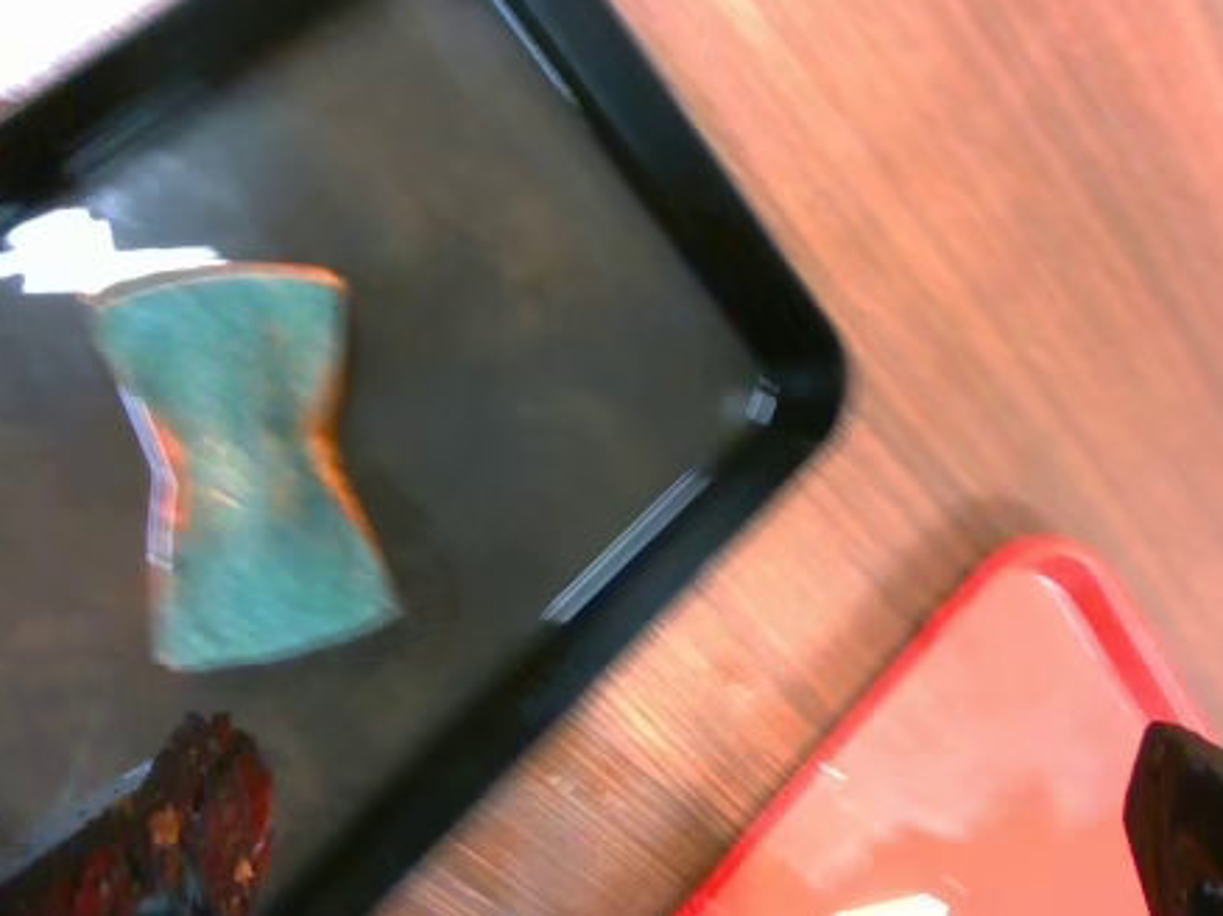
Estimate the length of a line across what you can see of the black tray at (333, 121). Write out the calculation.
Real size ≈ 19.6 cm
Opposite edges: (12, 118), (476, 795)
Size in pixels = sqrt((476 - 12)^2 + (795 - 118)^2) = 821 px
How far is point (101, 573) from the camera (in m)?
0.226
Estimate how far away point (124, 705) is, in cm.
23.0
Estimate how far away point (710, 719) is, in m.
0.305
